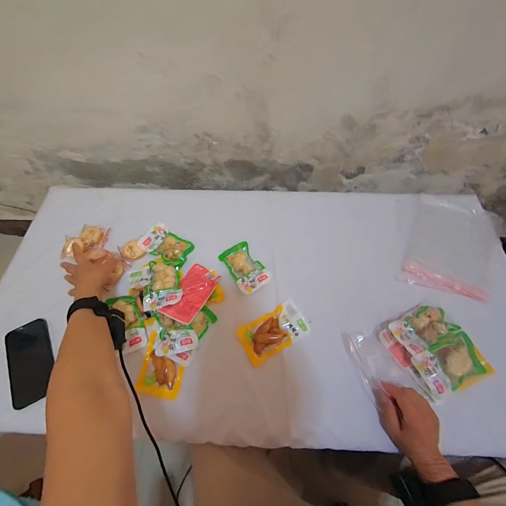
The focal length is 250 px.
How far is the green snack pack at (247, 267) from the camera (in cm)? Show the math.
Endpoints: (231, 247), (259, 288)
Real span ≈ 11.3 cm
Span in the image = sqrt((259 - 231)^2 + (288 - 247)^2) = 50 px
Distance = focal length * real span / span in the image = 250 * 11.3 / 50 = 56.5 cm
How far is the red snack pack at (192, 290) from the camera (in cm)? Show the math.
Endpoints: (209, 270), (173, 319)
Real span ≈ 12.8 cm
Span in the image = sqrt((209 - 173)^2 + (319 - 270)^2) = 61 px
Distance = focal length * real span / span in the image = 250 * 12.8 / 61 = 52.5 cm
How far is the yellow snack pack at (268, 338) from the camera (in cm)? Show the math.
Endpoints: (244, 350), (303, 316)
Real span ≈ 13.8 cm
Span in the image = sqrt((303 - 244)^2 + (350 - 316)^2) = 68 px
Distance = focal length * real span / span in the image = 250 * 13.8 / 68 = 50.7 cm
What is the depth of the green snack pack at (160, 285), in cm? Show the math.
Endpoints: (158, 263), (158, 310)
Real span ≈ 10.0 cm
Span in the image = 310 - 263 = 47 px
Distance = focal length * real span / span in the image = 250 * 10.0 / 47 = 53.2 cm
